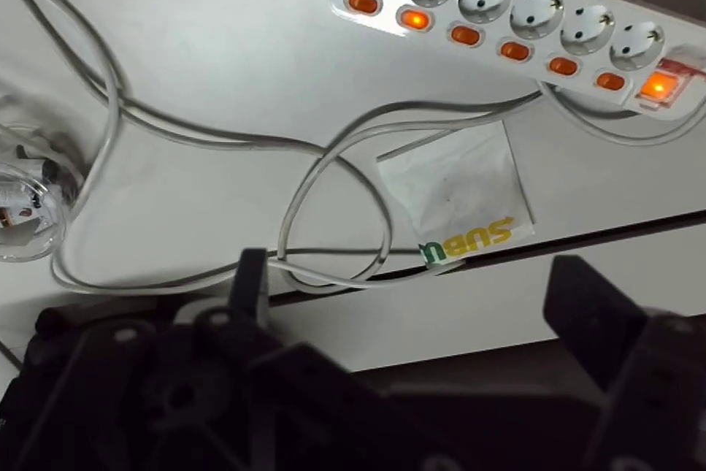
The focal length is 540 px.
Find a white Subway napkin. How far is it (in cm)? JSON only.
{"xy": [455, 190], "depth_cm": 55.0}
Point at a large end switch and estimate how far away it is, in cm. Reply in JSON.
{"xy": [659, 86], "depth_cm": 43.5}
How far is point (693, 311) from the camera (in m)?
0.67
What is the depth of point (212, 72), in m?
0.48
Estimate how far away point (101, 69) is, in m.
0.47
